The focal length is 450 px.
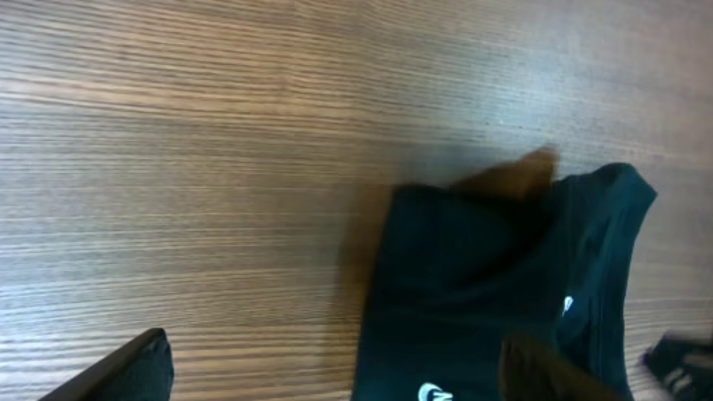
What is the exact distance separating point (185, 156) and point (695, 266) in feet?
1.430

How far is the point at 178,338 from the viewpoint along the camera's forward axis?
0.829 feet

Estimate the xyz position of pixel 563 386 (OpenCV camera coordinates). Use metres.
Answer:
(0.033, 0.030, 0.073)

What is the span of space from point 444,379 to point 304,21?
0.226m

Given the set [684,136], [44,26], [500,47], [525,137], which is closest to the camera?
[44,26]

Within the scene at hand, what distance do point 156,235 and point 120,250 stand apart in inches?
0.75

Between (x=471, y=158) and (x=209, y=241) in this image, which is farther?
(x=471, y=158)

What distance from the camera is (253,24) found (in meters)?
0.214

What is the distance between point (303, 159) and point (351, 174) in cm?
3.0

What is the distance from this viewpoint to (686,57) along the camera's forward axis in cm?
32.2

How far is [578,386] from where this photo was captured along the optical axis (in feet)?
0.230

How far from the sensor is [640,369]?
0.430 m

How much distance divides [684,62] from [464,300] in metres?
0.236

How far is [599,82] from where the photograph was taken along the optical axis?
301 mm

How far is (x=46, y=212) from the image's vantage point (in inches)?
8.17

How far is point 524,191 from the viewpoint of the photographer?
0.308 metres

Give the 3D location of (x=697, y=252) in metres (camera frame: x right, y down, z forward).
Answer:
(0.297, 0.045, 0.401)

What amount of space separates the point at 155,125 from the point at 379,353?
18.3cm

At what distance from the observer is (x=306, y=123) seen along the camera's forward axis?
0.786 feet

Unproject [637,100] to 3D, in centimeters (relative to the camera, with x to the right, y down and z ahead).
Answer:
(19.7, -7.0, 31.9)

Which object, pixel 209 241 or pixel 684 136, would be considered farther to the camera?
pixel 684 136

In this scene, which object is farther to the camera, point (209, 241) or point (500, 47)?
point (500, 47)

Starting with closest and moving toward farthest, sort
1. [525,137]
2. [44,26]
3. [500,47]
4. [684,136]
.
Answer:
[44,26]
[500,47]
[525,137]
[684,136]
